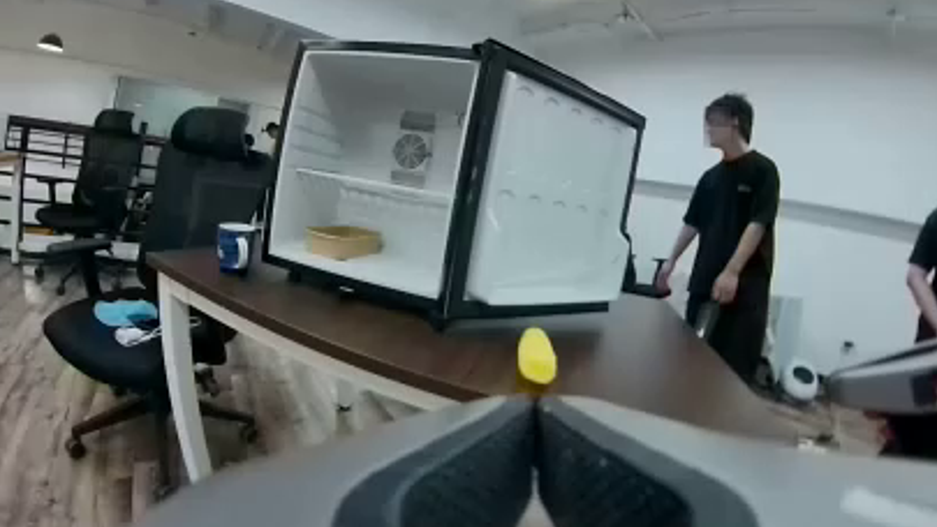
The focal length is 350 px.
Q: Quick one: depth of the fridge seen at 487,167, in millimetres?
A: ~546 millimetres
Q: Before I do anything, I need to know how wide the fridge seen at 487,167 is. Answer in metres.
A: ~0.475 metres
